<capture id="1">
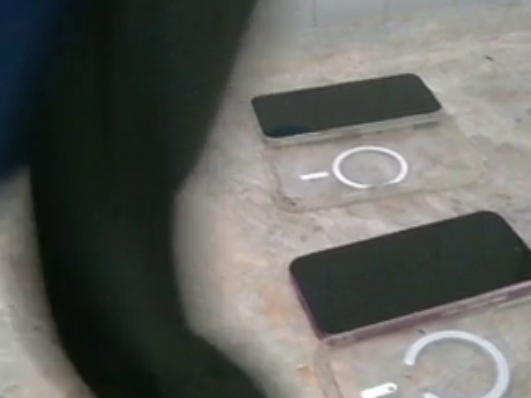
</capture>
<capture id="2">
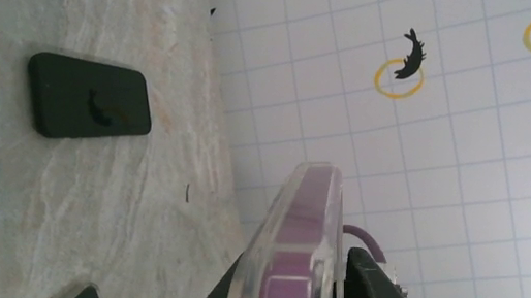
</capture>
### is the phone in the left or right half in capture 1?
right

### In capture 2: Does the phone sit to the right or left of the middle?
left

